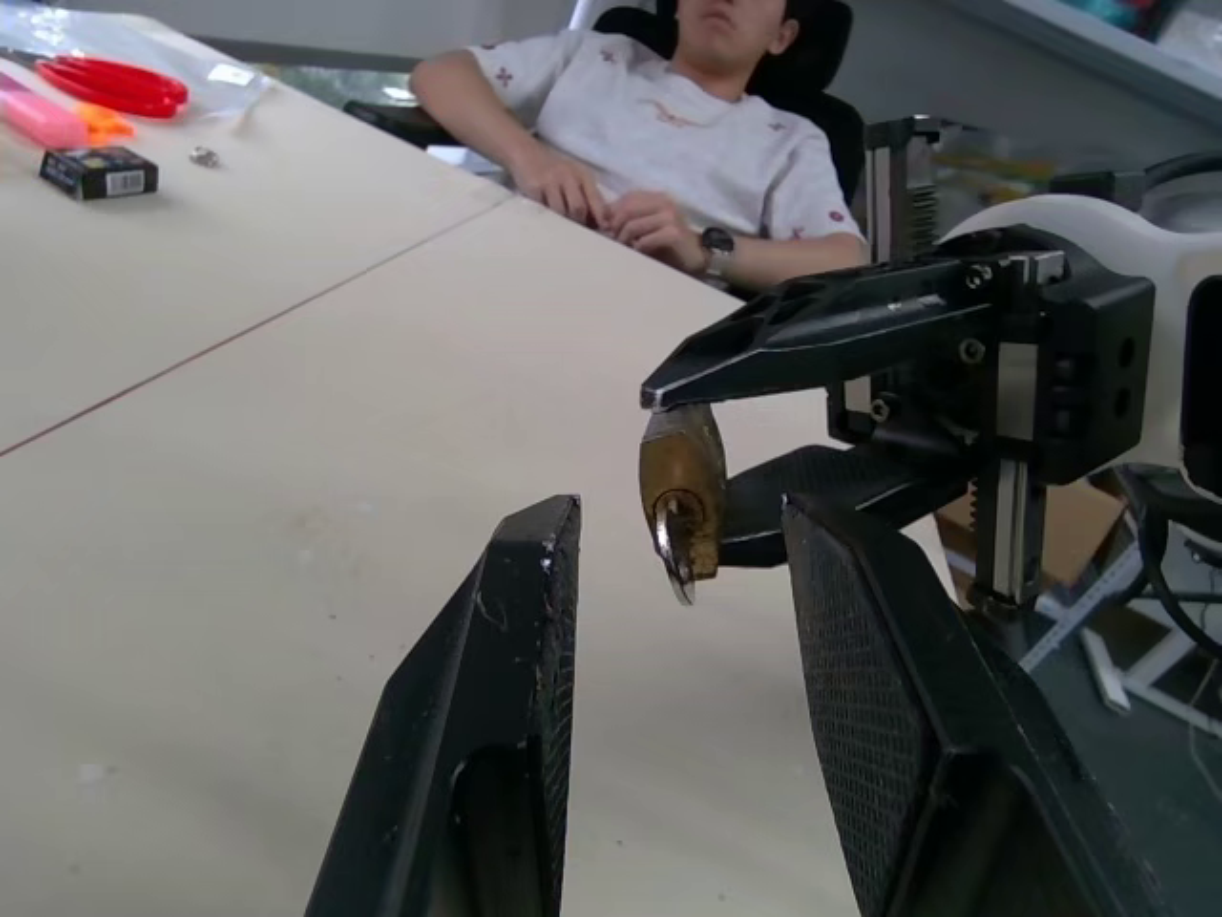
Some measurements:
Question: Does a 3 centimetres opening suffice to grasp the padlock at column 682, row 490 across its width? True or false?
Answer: True.

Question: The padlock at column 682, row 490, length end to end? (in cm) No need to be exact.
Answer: 3

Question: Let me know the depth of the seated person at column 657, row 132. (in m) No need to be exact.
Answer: 0.97

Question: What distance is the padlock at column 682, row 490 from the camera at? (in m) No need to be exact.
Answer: 0.11

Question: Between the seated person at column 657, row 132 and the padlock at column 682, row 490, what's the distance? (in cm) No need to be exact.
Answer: 97

